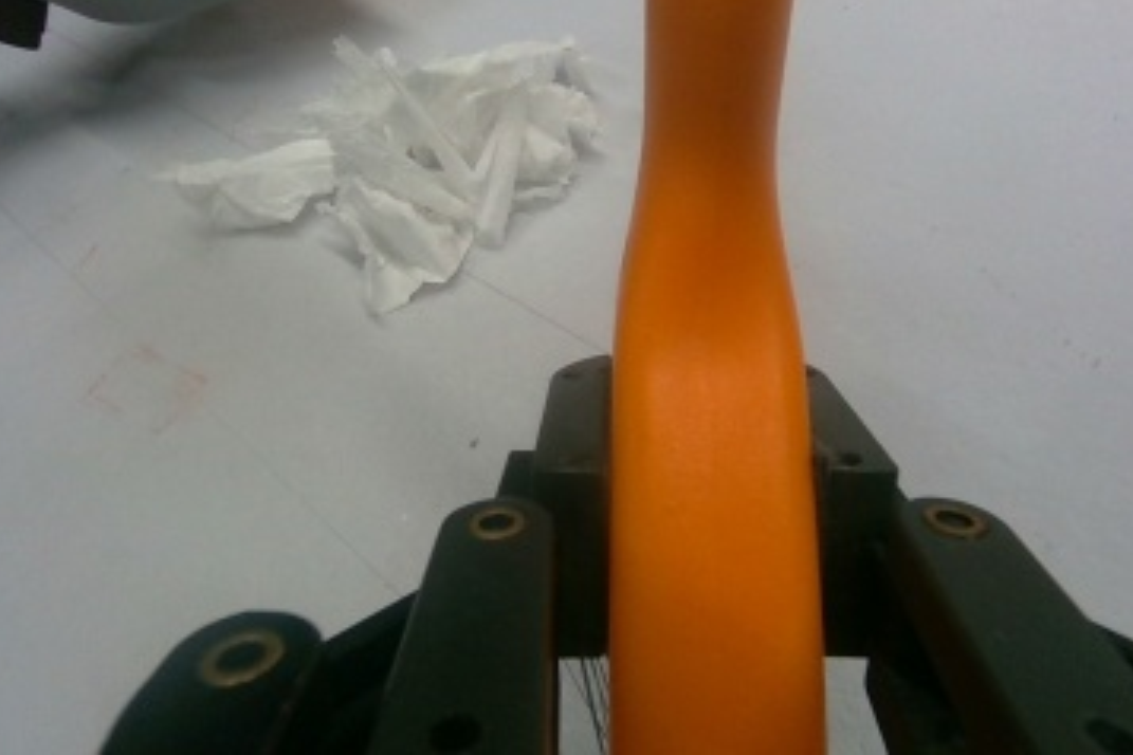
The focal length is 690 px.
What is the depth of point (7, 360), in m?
0.26
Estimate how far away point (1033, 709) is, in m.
0.05
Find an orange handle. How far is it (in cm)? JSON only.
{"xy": [718, 620], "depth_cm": 6.9}
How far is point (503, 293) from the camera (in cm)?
24.0
